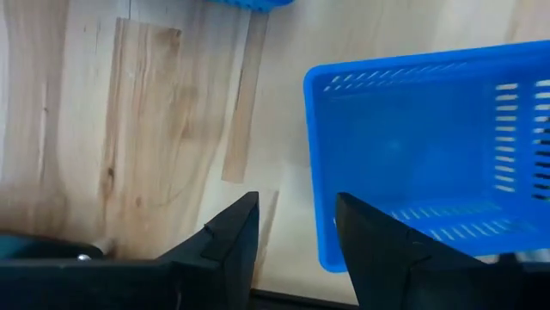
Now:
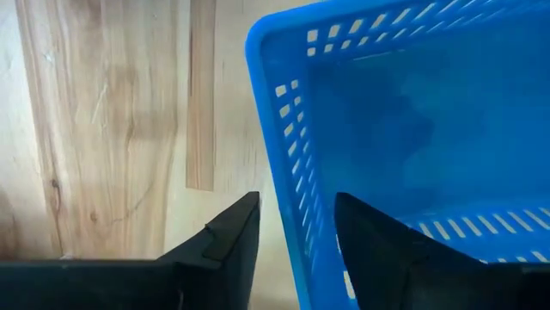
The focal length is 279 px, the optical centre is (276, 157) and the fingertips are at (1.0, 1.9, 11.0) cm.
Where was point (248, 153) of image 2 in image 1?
[272, 155]
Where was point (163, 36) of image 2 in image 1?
[222, 68]
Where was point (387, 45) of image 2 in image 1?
[374, 90]
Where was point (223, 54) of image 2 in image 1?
[263, 83]
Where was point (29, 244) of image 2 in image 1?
[73, 225]
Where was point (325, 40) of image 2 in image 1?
[340, 82]
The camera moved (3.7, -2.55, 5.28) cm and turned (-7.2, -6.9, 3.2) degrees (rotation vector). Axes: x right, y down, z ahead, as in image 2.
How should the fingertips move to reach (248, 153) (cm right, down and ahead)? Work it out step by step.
Match in image 1: (272, 155)
Lens distortion: small
Corrected for the turn = (272, 155) rotated by (7.2, 6.9, -3.2) degrees = (305, 119)
Shift in x = 305 - 248 = 57 px
Pixels from centre = 305 - 276 = 29 px
Depth = (focal length * move right - pixels from centre * move ahead) / shift = (279 * 3.7 - 29 * 5.28) / 57 = (1032.3 - 153.12) / 57 = 879.18 / 57 = 15.4 cm
Right of the camera = (x - centre x) * depth / focal length = (248 - 276) * 15.4 / 279 = -1.5 cm
Down from the camera = (y - centre y) * depth / focal length = (153 - 157) * 15.4 / 279 = -0.2 cm
From the fingertips = (right, down, depth) - fingertips = (-1.5, -0.2, 15.4) - (1.0, 1.9, 11.0) = (-2.5, -2.1, 4.4) cm
If I closed now, would that point be between the fingertips? no
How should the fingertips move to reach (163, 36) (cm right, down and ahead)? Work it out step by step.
Match in image 1: (222, 68)
Lens distortion: small
Corrected for the turn = (222, 68) rotated by (7.2, 6.9, -3.2) degrees = (248, 32)
Shift in x = 248 - 163 = 85 px
Pixels from centre = 248 - 276 = -28 px
Depth = (focal length * move right - pixels from centre * move ahead) / shift = (279 * 3.7 - (-28) * 5.28) / 85 = (1032.3 - (-147.84)) / 85 = 1180.14 / 85 = 13.9 cm
Right of the camera = (x - centre x) * depth / focal length = (163 - 276) * 13.9 / 279 = -5.6 cm
Down from the camera = (y - centre y) * depth / focal length = (36 - 157) * 13.9 / 279 = -6.0 cm
From the fingertips = (right, down, depth) - fingertips = (-5.6, -6.0, 13.9) - (1.0, 1.9, 11.0) = (-6.6, -7.9, 2.9) cm
If I closed now, would that point be between the fingertips? no
